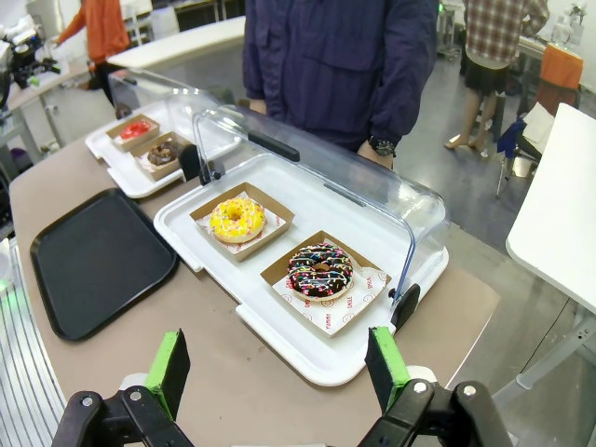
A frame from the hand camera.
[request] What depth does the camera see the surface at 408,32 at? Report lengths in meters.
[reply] 0.578 m, roughly.
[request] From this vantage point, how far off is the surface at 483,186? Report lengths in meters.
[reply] Somewhere near 2.100 m.
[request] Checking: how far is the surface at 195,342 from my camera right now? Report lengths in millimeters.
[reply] Maybe 440 mm.
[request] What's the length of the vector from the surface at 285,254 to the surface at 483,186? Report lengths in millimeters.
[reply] That's roughly 2069 mm.
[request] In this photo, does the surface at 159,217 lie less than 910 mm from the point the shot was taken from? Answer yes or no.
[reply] Yes
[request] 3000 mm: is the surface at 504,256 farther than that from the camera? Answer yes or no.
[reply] No
